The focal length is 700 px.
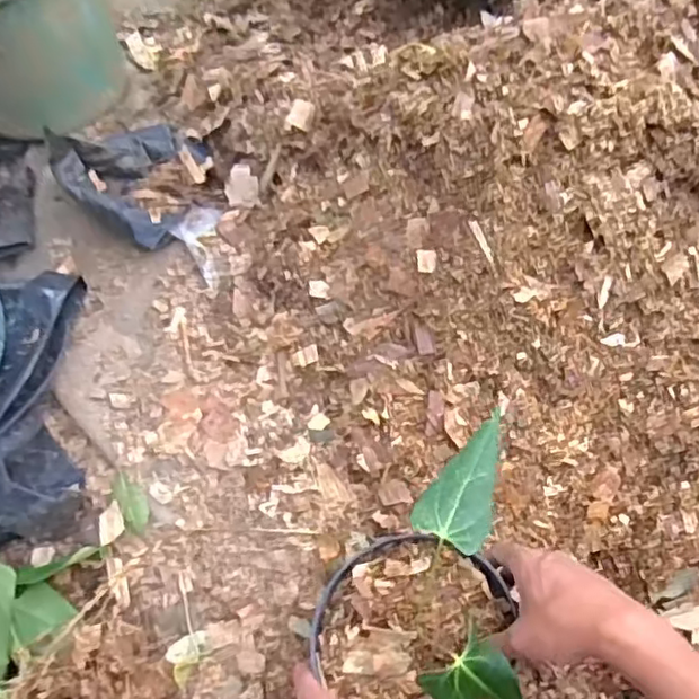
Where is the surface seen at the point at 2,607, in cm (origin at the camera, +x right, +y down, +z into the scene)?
(-29.9, 23.3, 67.6)

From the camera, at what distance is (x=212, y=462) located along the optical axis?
74.6 centimetres

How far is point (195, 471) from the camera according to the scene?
749 mm

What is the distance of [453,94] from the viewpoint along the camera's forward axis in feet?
2.333

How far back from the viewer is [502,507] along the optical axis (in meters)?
0.664

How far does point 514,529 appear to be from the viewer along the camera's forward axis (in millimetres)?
652

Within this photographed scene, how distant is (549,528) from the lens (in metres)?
0.644

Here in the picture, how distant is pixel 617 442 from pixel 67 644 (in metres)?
0.561

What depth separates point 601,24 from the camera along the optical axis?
0.709 meters

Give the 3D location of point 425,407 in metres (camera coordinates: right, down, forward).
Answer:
(0.082, 0.062, 0.718)

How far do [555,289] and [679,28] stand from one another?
0.303 m

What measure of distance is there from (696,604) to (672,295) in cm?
31.7

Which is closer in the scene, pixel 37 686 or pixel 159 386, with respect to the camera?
pixel 37 686

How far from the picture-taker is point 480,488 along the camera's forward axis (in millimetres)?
503

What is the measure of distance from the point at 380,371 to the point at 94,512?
32.6 centimetres

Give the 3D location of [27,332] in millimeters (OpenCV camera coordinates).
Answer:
(-331, -13, 832)

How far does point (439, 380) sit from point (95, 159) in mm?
487

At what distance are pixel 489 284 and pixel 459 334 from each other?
2.43 inches

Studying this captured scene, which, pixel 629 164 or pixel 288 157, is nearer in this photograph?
pixel 629 164

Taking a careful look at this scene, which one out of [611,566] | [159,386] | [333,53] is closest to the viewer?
[611,566]

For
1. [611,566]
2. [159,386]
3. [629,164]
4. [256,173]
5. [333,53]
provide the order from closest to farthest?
[611,566] → [629,164] → [159,386] → [256,173] → [333,53]

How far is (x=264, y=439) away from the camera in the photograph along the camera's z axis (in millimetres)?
745

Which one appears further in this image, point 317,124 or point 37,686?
point 317,124
